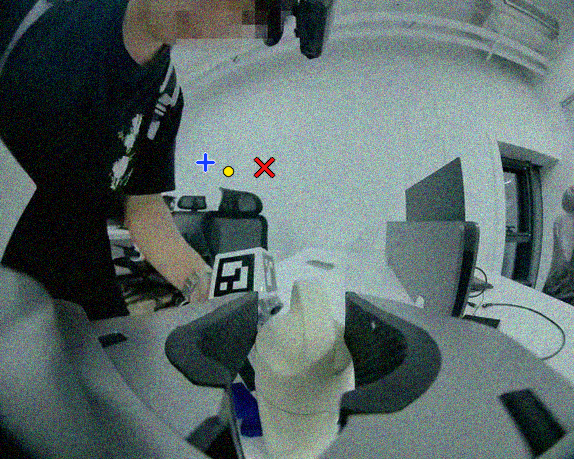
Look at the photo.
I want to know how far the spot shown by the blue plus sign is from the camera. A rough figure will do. 6 feet.
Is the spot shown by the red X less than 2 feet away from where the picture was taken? Nope.
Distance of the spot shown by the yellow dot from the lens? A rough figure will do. 6 feet.
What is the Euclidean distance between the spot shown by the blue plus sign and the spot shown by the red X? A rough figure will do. 3 feet.
